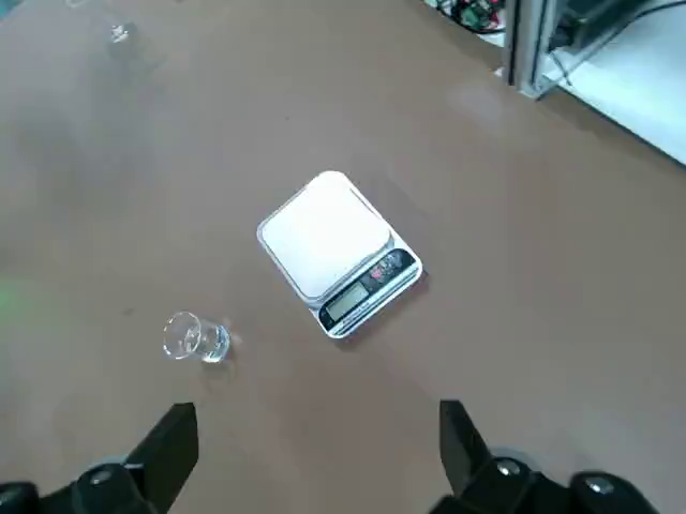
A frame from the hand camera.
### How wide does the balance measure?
14.3 centimetres.

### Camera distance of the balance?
52.8 centimetres.

